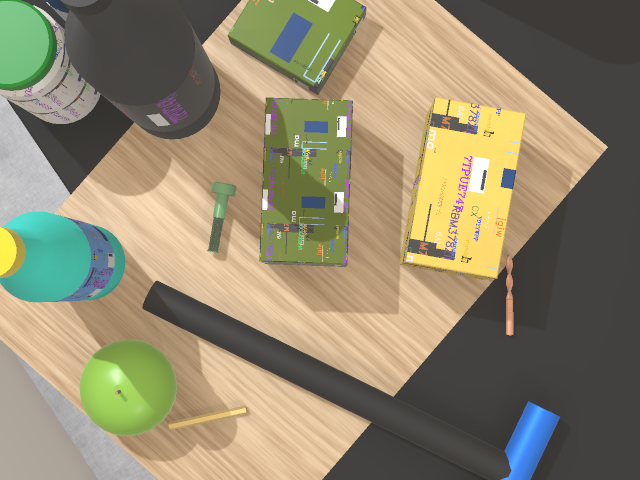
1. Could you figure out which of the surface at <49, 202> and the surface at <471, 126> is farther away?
The surface at <49, 202>.
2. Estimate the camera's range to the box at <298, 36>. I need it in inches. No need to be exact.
About 31 inches.
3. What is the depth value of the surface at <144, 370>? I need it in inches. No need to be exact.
About 30 inches.
